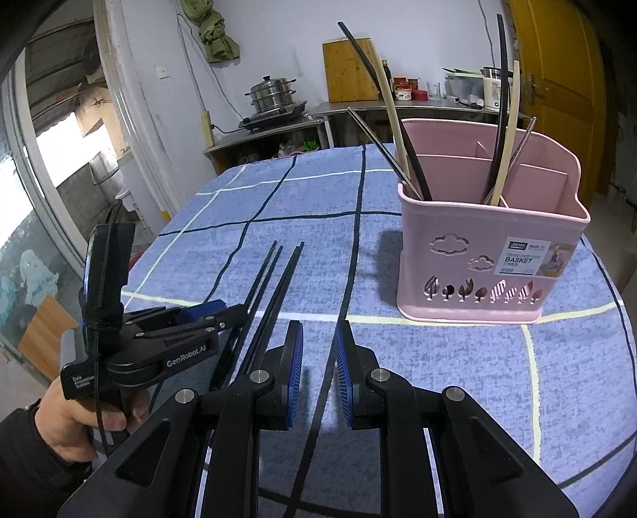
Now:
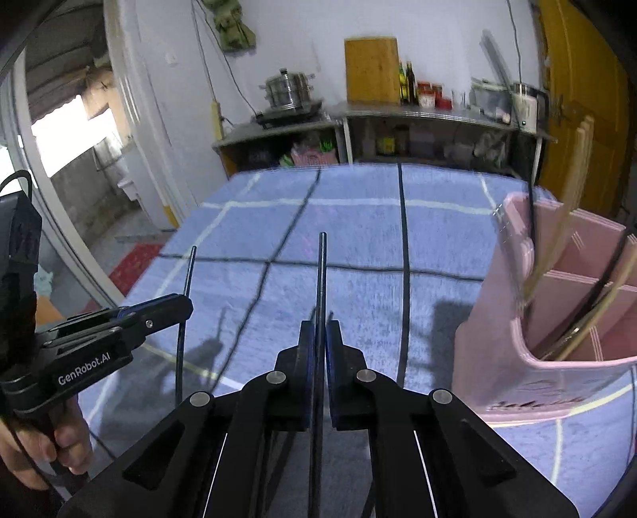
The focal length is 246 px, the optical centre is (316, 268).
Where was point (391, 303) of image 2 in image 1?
[344, 235]
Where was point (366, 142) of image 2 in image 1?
[348, 137]
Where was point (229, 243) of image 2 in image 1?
[218, 216]
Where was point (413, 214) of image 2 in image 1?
[370, 178]
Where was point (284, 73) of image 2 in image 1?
[267, 79]
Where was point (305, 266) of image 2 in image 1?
[276, 220]
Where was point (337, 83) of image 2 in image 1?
[318, 85]
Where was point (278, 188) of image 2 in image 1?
[260, 174]
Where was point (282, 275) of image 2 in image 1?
[259, 228]
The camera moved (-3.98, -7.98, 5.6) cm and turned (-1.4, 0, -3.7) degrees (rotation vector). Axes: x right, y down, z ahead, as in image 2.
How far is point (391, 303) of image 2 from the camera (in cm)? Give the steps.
Match in image 1: (344, 235)
Lens distortion: small
Without the rotation = (344, 235) rotated by (1.4, 0, 3.7) degrees = (346, 231)
Disparity in y = 231 - 303 = -72 px
Pixels from centre = 231 - 268 = -37 px
Depth = (focal length * move down - pixels from centre * move ahead) / disparity = (246 * (-7.98) - (-37) * 5.6) / (-72) = (-1963.08 - (-207.2)) / (-72) = -1755.88 / (-72) = 24.4 cm
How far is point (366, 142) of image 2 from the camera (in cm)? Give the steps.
Match in image 1: (348, 137)
Lens distortion: too large to triangulate
Depth by eye: about 128.3 cm
